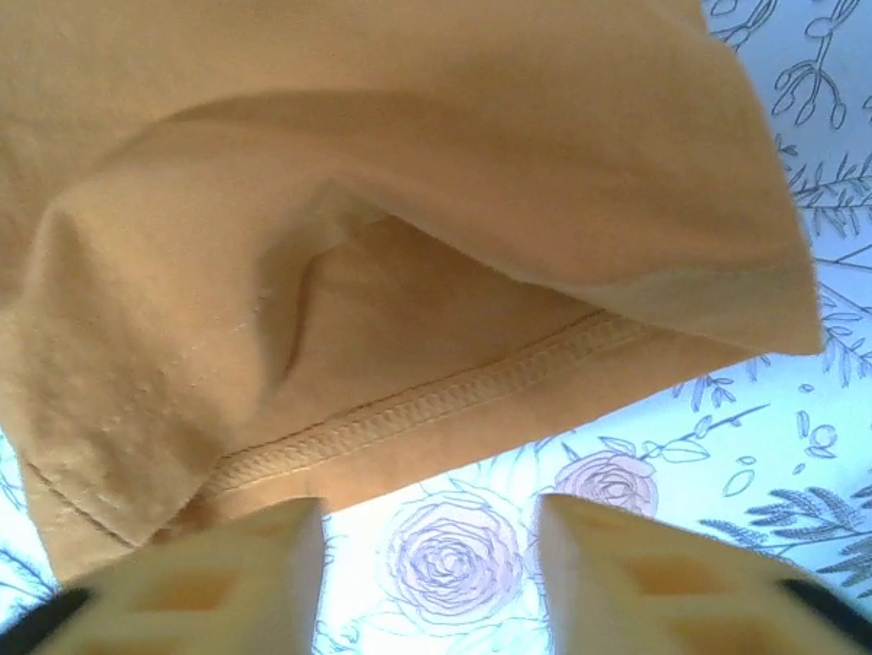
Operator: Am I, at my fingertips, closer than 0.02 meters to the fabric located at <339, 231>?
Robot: Nope.
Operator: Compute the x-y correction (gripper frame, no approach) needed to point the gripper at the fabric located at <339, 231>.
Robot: Left: 0.019 meters and up: 0.036 meters.
